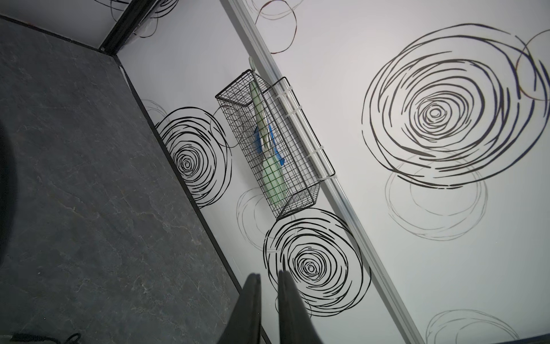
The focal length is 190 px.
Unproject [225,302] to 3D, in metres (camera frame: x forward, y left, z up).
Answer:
(0.557, 0.124, -0.357)

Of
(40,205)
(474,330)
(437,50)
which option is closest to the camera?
(40,205)

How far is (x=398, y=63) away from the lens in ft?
1.413

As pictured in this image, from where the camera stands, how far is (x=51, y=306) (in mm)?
292

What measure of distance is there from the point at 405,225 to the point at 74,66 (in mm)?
919

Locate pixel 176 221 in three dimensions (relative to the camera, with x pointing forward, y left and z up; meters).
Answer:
(0.541, 0.260, -0.132)

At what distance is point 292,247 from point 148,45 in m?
0.771

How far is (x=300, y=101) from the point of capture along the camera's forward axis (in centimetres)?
51.2

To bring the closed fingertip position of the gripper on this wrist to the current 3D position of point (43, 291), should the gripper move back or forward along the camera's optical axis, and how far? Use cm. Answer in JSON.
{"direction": "forward", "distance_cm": 19.7}

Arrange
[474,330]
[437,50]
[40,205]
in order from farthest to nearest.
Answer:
1. [474,330]
2. [437,50]
3. [40,205]

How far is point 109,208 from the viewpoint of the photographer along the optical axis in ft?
1.364

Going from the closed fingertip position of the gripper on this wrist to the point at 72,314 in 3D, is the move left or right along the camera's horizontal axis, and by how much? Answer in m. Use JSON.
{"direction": "left", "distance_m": 0.312}

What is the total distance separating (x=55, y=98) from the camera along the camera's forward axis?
0.422 metres

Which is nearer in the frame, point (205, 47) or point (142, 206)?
point (142, 206)

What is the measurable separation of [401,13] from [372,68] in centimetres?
11.0

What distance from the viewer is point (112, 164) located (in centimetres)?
46.2

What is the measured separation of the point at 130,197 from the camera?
1.524 feet

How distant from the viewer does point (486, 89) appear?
0.390 meters

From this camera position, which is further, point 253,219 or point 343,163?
point 253,219

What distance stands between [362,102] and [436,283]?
1.513 feet

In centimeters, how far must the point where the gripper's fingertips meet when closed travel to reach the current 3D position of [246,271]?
61.5

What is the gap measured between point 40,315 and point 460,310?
83.7 cm

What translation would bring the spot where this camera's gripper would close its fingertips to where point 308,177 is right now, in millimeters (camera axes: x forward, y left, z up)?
(409, -104, 35)

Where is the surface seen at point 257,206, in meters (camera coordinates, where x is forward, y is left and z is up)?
(0.611, 0.037, -0.105)

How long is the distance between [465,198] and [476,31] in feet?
1.052

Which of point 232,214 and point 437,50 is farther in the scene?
point 232,214

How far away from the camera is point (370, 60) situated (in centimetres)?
44.7
